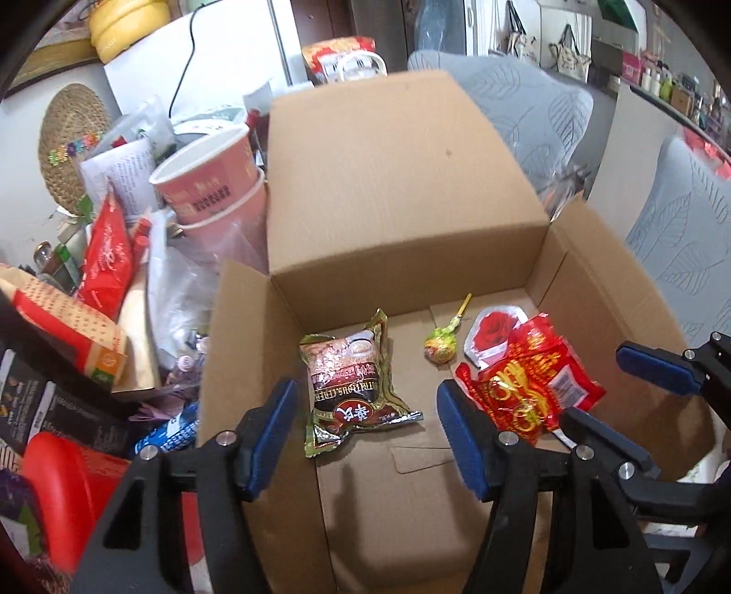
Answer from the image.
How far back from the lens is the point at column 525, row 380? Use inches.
Around 6.8in.
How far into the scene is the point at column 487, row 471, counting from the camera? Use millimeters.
About 58mm from the camera.
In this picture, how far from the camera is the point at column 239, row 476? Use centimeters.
Around 6.1cm.
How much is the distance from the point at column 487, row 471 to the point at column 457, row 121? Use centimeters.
It's about 28.7cm.
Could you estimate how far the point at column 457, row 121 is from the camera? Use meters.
0.221m.
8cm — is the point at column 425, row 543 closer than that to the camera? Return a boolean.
False
